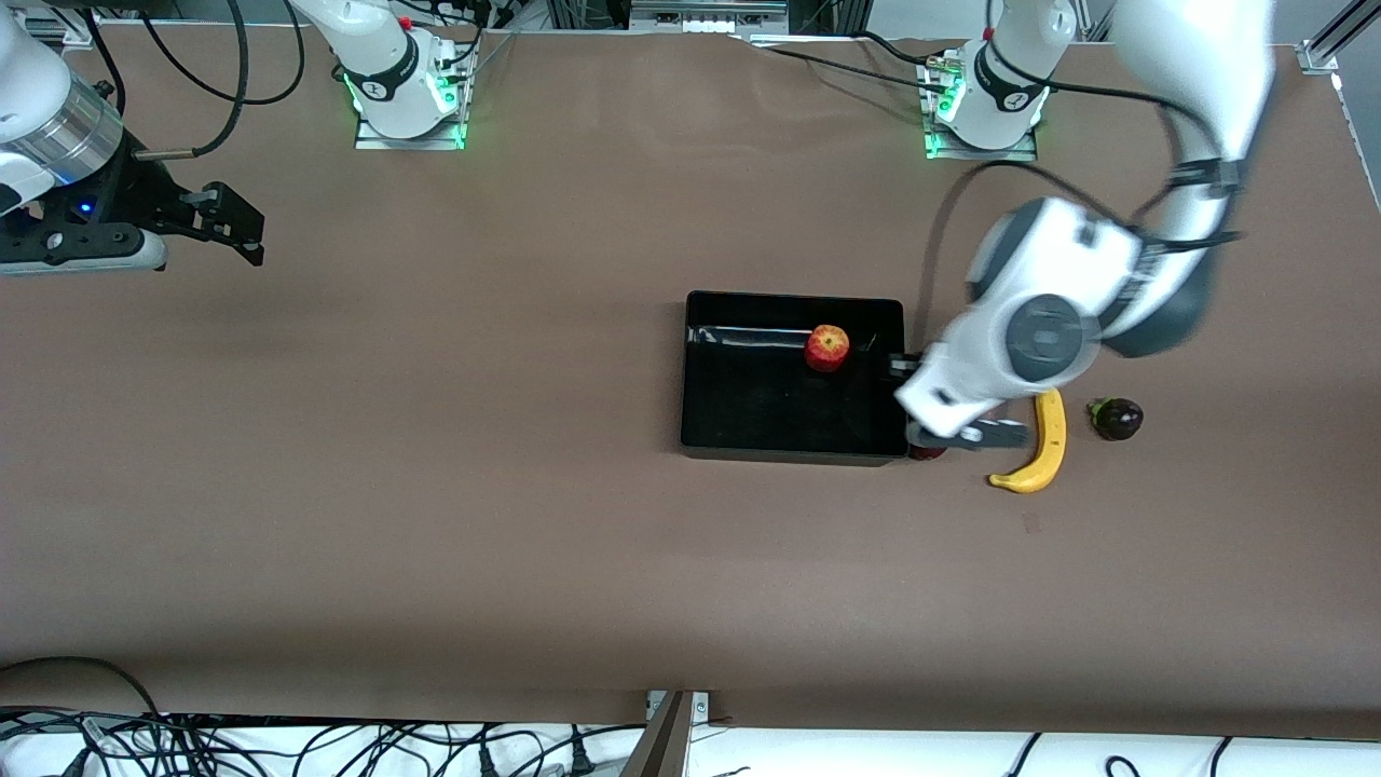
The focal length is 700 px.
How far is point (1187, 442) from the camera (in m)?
1.085
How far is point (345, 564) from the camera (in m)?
1.025
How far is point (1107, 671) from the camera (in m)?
0.981
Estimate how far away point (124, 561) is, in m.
1.024
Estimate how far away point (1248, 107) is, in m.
0.560
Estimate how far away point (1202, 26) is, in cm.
54.5
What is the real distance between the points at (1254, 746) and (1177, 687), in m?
0.118
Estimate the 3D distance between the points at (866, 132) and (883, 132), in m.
0.029
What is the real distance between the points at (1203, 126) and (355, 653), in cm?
114.2
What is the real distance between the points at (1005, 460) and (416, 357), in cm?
93.5
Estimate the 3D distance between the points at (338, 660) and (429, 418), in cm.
36.4
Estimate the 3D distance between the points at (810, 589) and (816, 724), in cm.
17.6
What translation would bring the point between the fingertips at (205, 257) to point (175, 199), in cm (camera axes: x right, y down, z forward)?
4.2, -3.1, -9.8
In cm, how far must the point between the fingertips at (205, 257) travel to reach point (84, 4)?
26.0
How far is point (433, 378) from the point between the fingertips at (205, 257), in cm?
44.8
